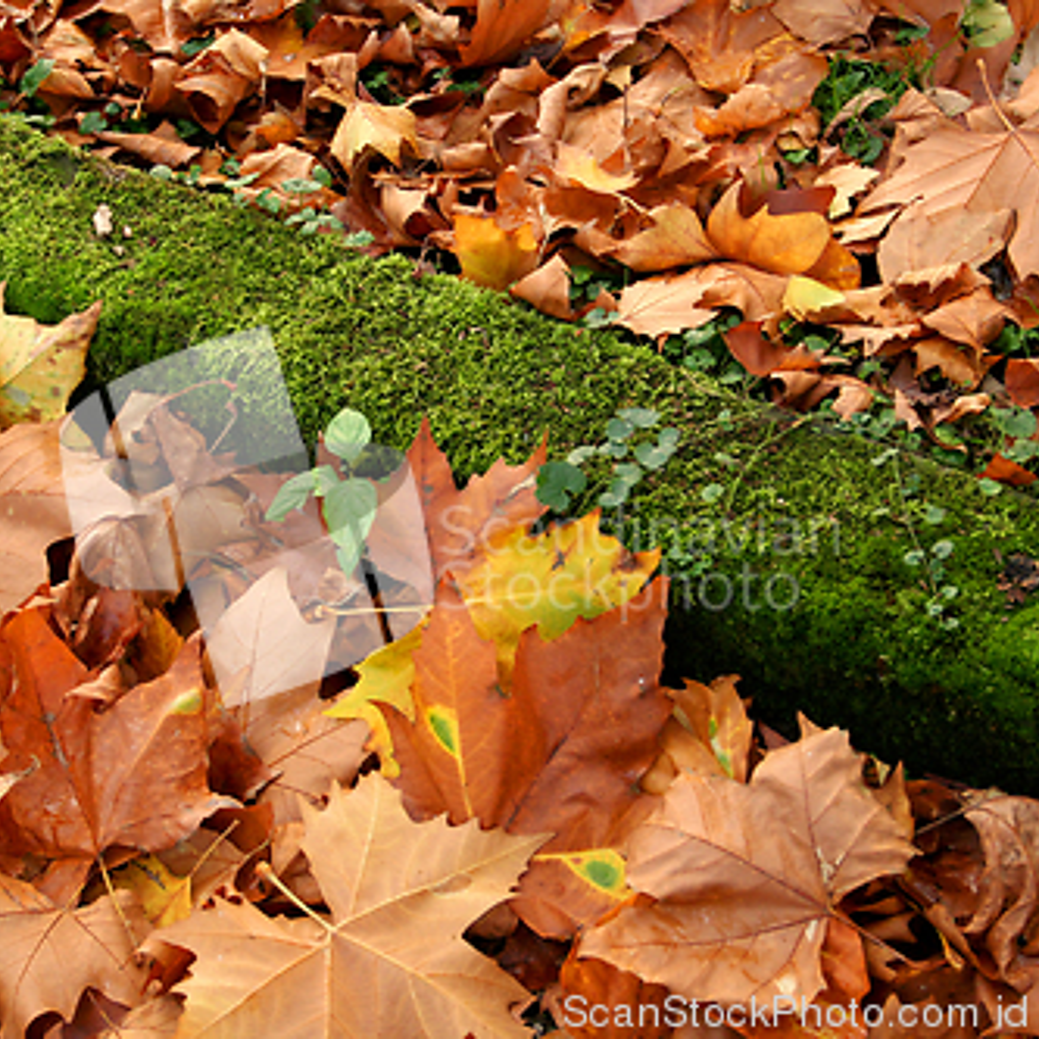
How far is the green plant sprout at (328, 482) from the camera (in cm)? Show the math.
Endpoints: (353, 409), (275, 522)
Physical size ~ 6.7 cm
Size in pixels = sqrt((353 - 275)**2 + (522 - 409)**2) = 137 px
Focal length ~ 2760 px
Distance = focal length * physical size / size in pixels = 2760 * 6.7 / 137 = 135.0 cm
